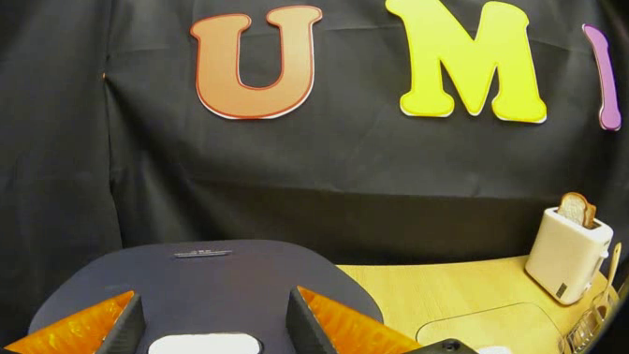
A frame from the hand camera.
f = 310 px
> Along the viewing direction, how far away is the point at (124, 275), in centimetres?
~18.0 centimetres
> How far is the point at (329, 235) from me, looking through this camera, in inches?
~24.6 inches
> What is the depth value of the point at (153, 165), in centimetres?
~66.3 centimetres
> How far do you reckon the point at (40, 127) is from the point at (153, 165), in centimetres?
~33.0 centimetres
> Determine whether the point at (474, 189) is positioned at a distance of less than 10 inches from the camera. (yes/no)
No
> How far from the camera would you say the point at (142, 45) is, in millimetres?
~609 millimetres
